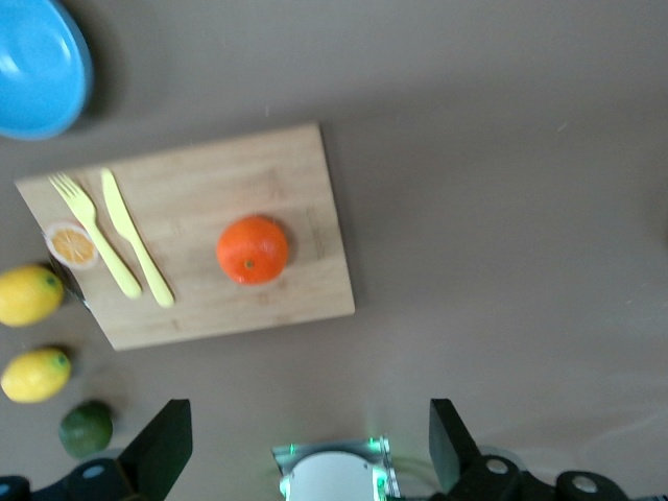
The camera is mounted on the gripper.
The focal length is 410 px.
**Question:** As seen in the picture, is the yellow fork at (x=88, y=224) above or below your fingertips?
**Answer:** Above

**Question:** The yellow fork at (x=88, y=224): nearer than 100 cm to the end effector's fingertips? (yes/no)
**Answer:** Yes

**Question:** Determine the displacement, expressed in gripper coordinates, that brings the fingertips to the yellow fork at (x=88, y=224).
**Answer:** 26.5 cm to the left; 7.1 cm up; 28.6 cm forward

